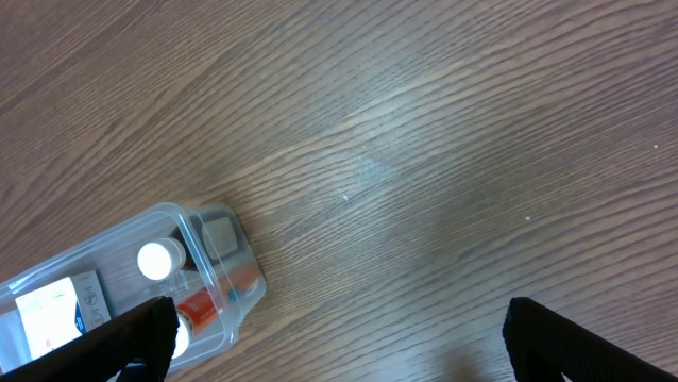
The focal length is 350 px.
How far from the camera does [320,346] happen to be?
14.55 inches

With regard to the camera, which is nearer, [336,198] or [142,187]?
[336,198]

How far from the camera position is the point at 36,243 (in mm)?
438

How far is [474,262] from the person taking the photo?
329 millimetres

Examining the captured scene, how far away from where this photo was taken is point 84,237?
42.1 cm

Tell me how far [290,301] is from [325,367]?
0.080 m

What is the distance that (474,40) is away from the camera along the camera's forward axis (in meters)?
0.312

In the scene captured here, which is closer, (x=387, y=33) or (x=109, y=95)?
(x=387, y=33)

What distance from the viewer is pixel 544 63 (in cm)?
30.2

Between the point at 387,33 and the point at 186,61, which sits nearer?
the point at 387,33

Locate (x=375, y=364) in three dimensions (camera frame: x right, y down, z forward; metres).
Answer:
(0.038, 0.181, 0.359)

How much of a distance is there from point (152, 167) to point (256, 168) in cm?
13.0

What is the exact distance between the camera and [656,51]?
0.934 feet

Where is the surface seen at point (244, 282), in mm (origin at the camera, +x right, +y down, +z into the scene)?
(-91, 89, 335)

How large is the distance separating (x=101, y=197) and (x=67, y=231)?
0.071 metres

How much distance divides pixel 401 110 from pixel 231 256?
8.46 inches

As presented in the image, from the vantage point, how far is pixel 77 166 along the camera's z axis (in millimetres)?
415

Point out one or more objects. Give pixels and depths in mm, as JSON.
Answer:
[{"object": "container", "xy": [217, 279], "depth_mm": 282}]
